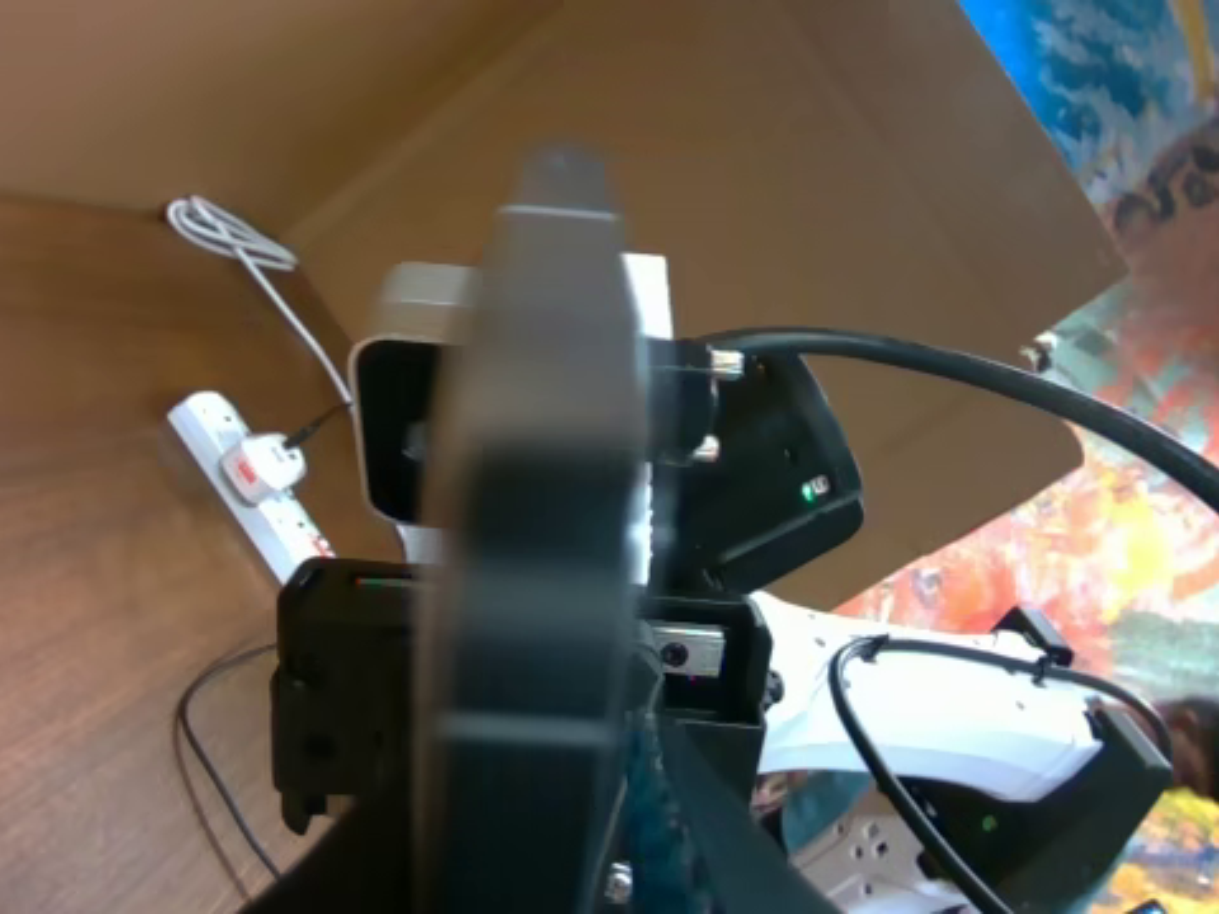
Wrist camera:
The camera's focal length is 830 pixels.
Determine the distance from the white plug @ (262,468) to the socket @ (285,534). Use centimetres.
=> About 5.9 cm.
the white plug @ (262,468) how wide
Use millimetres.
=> About 54 mm.
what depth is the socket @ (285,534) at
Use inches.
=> About 26.1 in.
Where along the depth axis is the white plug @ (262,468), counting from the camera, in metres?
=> About 0.642 m.
